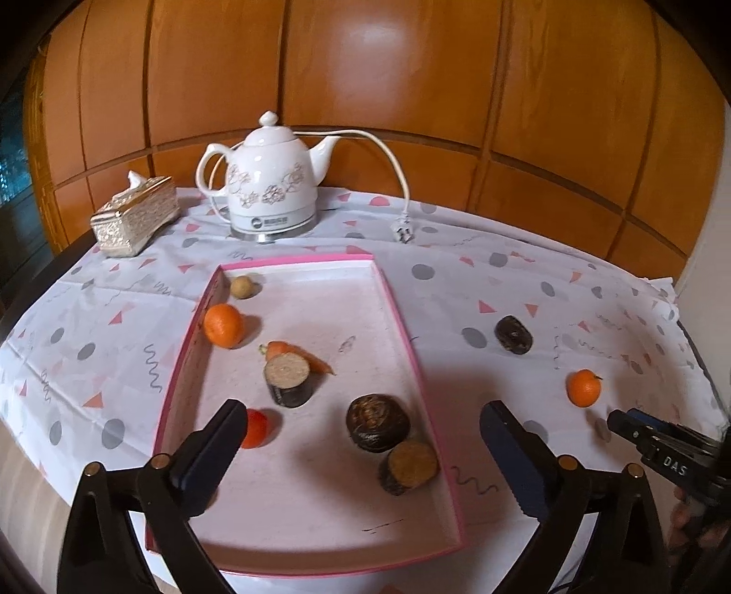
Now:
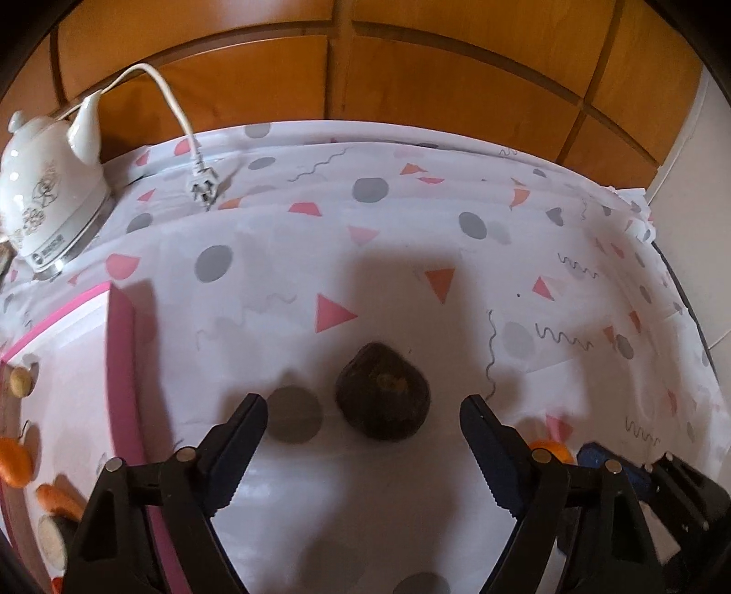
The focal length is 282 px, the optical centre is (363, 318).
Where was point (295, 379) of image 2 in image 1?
[473, 326]
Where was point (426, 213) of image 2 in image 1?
[524, 278]
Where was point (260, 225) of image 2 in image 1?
[445, 262]
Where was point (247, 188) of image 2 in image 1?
[429, 241]
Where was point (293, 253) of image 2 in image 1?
[464, 279]
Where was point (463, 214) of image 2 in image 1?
[543, 282]
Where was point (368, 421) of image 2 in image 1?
[513, 335]
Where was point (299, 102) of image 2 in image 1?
[453, 197]
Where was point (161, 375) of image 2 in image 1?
[400, 310]
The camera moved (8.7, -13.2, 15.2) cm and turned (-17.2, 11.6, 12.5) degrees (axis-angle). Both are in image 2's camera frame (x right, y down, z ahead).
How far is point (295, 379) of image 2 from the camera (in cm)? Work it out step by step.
Same point in image 1: (473, 326)
Lens distortion: small
Corrected for the turn = (473, 326) rotated by (17.2, -11.6, -12.5) degrees = (405, 224)
Parallax in y = 224 - 379 = -155 px
Pixels from centre = 224 - 318 = -94 px
Depth = (focal length · move down - pixels from centre · move ahead) / parallax = (282 · (-13.2) - (-94) · 15.2) / (-155) = (-3722.4 - (-1428.8)) / (-155) = -2293.6 / (-155) = 14.8 cm
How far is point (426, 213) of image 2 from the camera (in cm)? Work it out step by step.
Same point in image 1: (524, 278)
Lens distortion: too large to triangulate
Depth ≈ 23.0 cm
